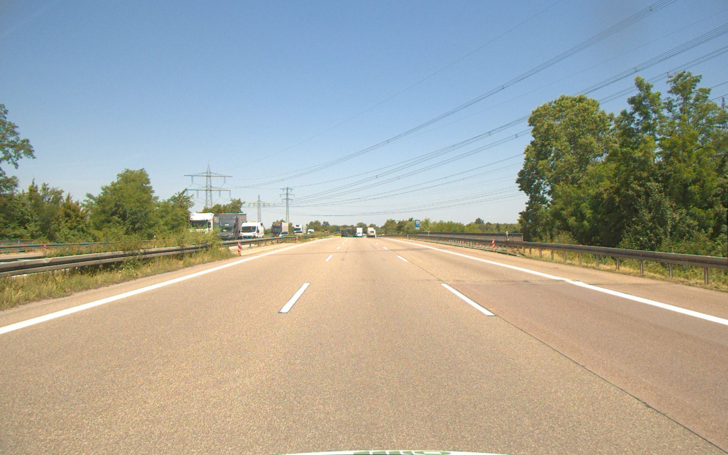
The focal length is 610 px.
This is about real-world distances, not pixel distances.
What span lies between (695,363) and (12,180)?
60.9 meters

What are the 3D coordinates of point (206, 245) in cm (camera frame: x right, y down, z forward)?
(-815, 105, 3052)

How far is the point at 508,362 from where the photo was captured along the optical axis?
712 cm

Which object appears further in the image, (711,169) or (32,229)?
(32,229)

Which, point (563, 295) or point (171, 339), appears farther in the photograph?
point (563, 295)

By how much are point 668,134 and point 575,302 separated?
77.8 feet

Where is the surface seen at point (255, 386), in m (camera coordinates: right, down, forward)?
(-1.11, 1.51, 5.95)

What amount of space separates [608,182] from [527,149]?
2094 cm

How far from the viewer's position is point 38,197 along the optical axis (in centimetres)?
5799

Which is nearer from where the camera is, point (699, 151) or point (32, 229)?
point (699, 151)

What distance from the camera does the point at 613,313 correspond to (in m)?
11.3

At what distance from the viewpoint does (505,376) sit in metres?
6.56

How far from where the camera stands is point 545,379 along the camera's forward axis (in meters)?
6.33

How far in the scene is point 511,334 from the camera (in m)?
9.02

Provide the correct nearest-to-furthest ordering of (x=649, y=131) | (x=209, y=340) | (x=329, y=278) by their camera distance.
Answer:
(x=209, y=340)
(x=329, y=278)
(x=649, y=131)

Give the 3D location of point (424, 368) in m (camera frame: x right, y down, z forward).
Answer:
(0.60, 1.53, 6.78)

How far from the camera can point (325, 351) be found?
783cm

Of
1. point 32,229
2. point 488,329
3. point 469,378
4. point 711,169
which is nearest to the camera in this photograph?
point 469,378

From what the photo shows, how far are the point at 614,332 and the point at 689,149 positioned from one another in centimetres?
2508

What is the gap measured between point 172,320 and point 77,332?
5.21 feet

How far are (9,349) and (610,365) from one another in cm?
736

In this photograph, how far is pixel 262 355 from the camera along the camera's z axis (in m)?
7.43

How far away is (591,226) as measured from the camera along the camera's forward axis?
3691cm
